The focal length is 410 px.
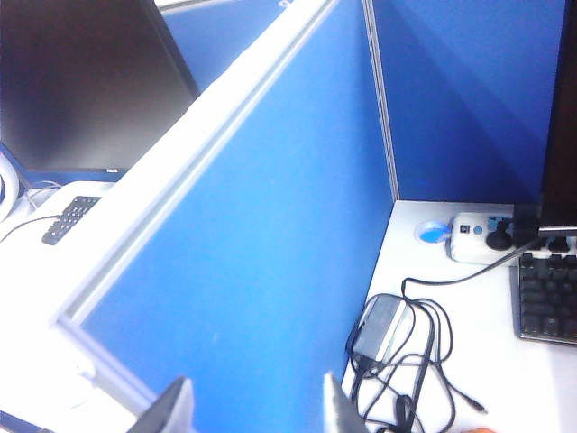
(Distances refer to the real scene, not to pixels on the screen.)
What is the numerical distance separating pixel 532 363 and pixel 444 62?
453mm

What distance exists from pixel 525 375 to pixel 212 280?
46.9cm

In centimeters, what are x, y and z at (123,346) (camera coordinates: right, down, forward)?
(-10.1, 7.6, 24.1)

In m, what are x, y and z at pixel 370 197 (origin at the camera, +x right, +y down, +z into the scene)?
(0.130, -0.035, 0.708)

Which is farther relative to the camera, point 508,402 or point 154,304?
point 508,402

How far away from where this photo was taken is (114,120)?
75.7 centimetres

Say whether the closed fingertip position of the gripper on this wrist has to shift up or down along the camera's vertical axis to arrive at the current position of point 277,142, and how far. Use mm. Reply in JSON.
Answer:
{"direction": "up", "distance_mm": 110}

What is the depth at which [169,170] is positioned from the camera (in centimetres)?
27.1

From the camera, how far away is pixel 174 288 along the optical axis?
27.7cm

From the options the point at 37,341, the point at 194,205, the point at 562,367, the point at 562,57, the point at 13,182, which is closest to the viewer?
the point at 37,341

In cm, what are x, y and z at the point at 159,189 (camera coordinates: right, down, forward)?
(-8.6, -1.7, 25.7)

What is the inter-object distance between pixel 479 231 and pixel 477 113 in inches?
7.81

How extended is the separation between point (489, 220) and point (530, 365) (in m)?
0.254

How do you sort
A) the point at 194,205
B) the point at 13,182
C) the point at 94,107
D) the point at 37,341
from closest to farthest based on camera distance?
the point at 37,341 → the point at 194,205 → the point at 94,107 → the point at 13,182

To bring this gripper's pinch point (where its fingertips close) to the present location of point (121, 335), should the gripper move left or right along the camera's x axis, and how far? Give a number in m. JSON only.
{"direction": "left", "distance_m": 0.092}

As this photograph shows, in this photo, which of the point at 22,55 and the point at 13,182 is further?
the point at 13,182

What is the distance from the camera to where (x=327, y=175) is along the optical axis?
1.715 ft

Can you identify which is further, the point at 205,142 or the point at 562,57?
the point at 562,57

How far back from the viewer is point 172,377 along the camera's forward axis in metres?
0.282

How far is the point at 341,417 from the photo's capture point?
81 millimetres

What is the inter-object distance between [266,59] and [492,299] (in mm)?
509

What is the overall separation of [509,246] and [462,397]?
0.257 meters

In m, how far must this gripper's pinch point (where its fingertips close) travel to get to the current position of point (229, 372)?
0.269

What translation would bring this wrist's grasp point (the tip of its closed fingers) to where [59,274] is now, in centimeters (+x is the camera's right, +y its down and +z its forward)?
(-11.7, -0.7, 12.5)

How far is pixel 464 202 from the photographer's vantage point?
32.00 inches

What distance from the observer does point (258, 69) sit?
1.190 feet

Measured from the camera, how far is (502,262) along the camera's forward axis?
0.671m
